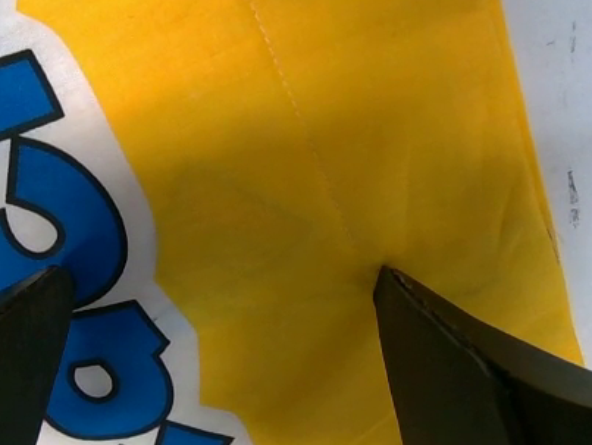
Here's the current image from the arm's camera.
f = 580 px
Relative to the camera, the spot at column 354, row 353 is deeper than the spot at column 523, row 417 by 8.5cm.
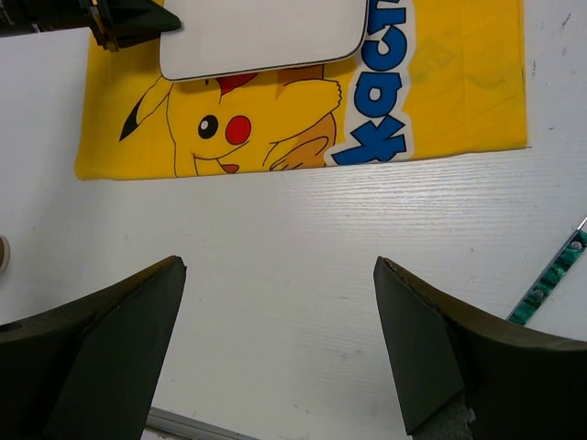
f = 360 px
Relative to the camera, the spot at column 274, row 136 is deeper than the spot at column 443, row 247 by 7.7cm.
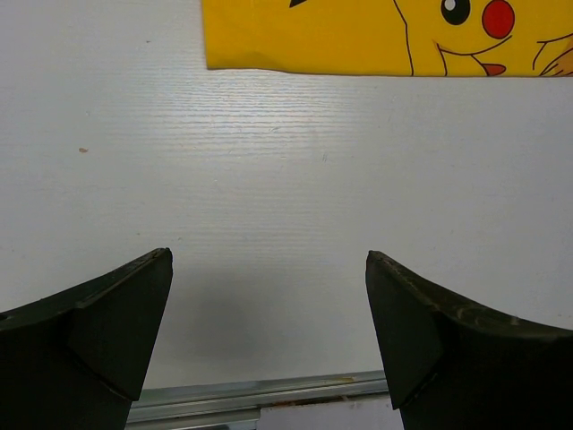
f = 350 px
Relative to the camera, the spot at column 333, row 389 is deeper than the spot at column 54, row 313 by 25.6cm.
